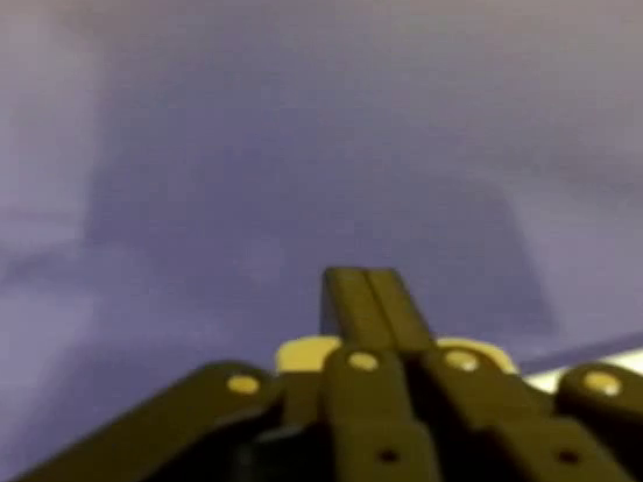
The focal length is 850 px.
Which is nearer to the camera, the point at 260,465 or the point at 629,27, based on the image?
the point at 260,465

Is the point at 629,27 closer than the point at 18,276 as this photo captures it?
No

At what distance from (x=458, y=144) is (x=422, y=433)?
0.244 meters

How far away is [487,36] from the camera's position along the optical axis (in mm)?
397

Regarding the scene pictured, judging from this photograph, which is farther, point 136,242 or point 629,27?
point 629,27

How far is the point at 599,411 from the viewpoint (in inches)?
4.78

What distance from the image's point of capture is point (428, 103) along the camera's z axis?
361mm

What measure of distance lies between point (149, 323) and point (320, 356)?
0.149 meters

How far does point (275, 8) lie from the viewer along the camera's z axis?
433 millimetres

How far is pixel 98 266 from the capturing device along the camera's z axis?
301 millimetres

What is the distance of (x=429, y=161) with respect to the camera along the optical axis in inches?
13.07

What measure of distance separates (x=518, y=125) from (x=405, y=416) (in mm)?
251

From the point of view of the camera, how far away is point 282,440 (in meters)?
0.121

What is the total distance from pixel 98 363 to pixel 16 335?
0.110ft

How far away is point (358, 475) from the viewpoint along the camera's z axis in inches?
3.78

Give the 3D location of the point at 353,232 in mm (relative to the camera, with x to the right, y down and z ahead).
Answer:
(11, -3, 306)

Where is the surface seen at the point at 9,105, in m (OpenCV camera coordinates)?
(-0.144, -0.063, 0.381)

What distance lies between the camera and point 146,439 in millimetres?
105

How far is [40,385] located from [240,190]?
0.108 metres

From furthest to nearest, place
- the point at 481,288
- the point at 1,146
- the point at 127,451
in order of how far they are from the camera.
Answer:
the point at 1,146 → the point at 481,288 → the point at 127,451

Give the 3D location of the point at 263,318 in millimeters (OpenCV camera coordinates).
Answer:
(-19, 25, 279)

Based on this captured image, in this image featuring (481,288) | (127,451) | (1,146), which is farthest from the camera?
(1,146)

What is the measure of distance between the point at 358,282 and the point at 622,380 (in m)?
0.052
